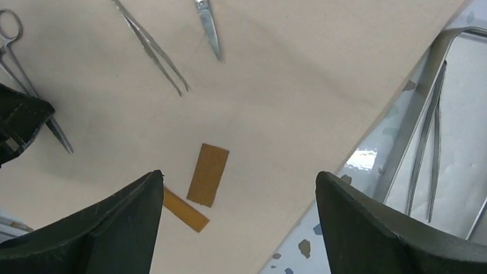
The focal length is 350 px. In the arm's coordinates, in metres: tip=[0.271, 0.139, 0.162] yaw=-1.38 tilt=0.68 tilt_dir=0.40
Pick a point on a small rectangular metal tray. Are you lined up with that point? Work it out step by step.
Small rectangular metal tray: at (476, 189)
Spot straight below the gripper: (271, 122)
Gap right in the image: about 0.170 m
Gap up in the image: about -0.052 m
Image right, in the arm's axes = (cos(yaw), sin(yaw)) = (cos(-1.38), sin(-1.38)) = (0.190, -0.982)
Image up, in the arm's axes = (-sin(yaw), cos(yaw)) = (0.982, 0.190)
Move = gap right * image right + gap up * image up = 0.170 * (0.190, -0.982) + (-0.052) * (0.982, 0.190) = (-0.019, -0.177) m
Target = tip + move = (0.271, 0.139) + (-0.019, -0.177) = (0.252, -0.038) m
Length of the move = sqrt((-0.019)^2 + (-0.177)^2) = 0.178 m
Lined up (within 0.02 m)? 0.178 >= 0.02, so no
